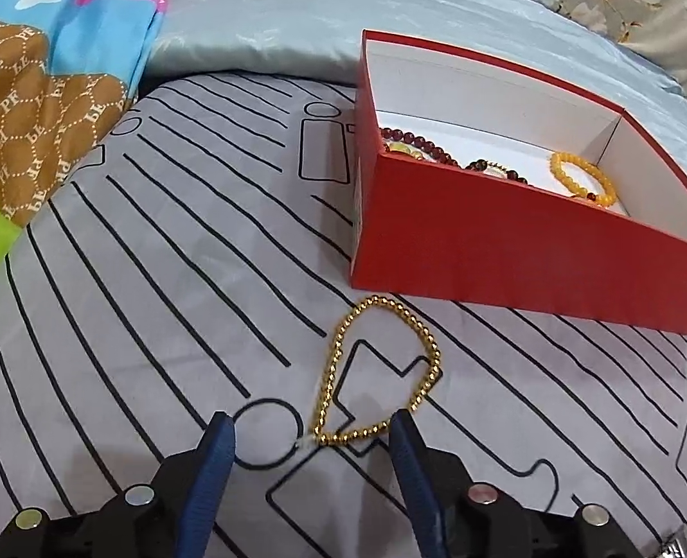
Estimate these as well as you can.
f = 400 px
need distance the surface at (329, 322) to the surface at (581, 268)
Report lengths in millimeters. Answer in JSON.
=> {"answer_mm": 110}
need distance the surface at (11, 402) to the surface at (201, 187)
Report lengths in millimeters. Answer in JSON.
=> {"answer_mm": 140}
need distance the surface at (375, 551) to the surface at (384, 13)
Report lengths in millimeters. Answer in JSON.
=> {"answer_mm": 505}
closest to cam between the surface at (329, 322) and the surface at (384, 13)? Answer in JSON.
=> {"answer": "surface at (329, 322)"}
